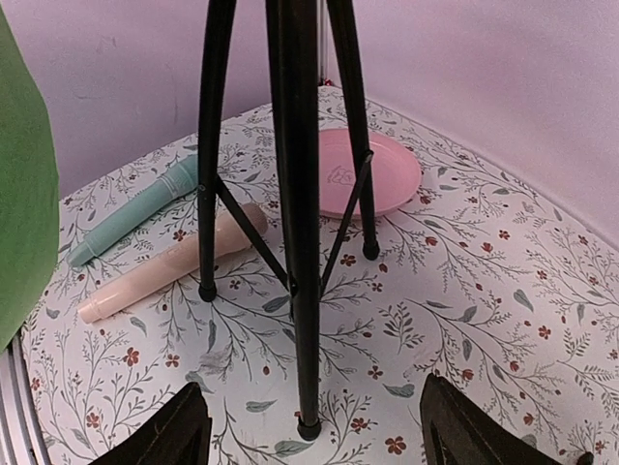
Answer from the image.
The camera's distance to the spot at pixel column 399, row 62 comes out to 56 centimetres.
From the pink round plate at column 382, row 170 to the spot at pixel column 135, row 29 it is 48 centimetres.
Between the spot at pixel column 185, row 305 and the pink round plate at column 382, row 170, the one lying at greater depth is the pink round plate at column 382, row 170.
